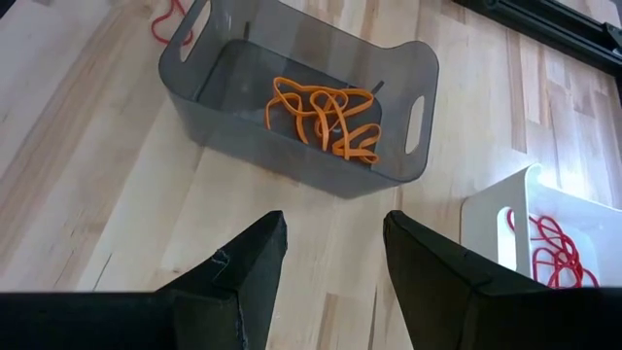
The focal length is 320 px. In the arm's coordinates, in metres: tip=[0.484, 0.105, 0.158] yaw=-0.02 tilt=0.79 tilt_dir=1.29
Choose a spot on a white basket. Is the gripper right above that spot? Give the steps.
White basket: pixel (590, 222)
Going straight down, the gripper lands at: (273, 271)
Offset right in the image ≈ 0.338 m
Offset up in the image ≈ 0.058 m
Image right, in the arm's axes = (cos(yaw), sin(yaw)) = (cos(-0.02), sin(-0.02)) = (1.000, -0.020)
Image up, in the arm's axes = (-sin(yaw), cos(yaw)) = (0.020, 1.000)
Move = offset right × image right + offset up × image up = 0.338 × (1.000, -0.020) + 0.058 × (0.020, 1.000) = (0.339, 0.051) m
Goal = tip + move = (0.484, 0.105) + (0.339, 0.051) = (0.823, 0.156) m
Length of the move = √(0.339² + 0.051²) = 0.343 m
Lined up (within 0.02 m)? 0.343 ≥ 0.02, so no
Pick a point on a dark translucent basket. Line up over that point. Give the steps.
Dark translucent basket: pixel (262, 42)
Going straight down, the gripper lands at: (273, 271)
Offset right in the image ≈ -0.024 m
Offset up in the image ≈ 0.217 m
Image right, in the arm's axes = (cos(yaw), sin(yaw)) = (cos(-0.02), sin(-0.02)) = (1.000, -0.020)
Image up, in the arm's axes = (-sin(yaw), cos(yaw)) = (0.020, 1.000)
Move = offset right × image right + offset up × image up = -0.024 × (1.000, -0.020) + 0.217 × (0.020, 1.000) = (-0.020, 0.217) m
Goal = tip + move = (0.484, 0.105) + (-0.020, 0.217) = (0.464, 0.322) m
Length of the move = √((-0.020)² + 0.217²) = 0.218 m
Lined up before the move (within 0.02 m)? 0.218 ≥ 0.02, so no
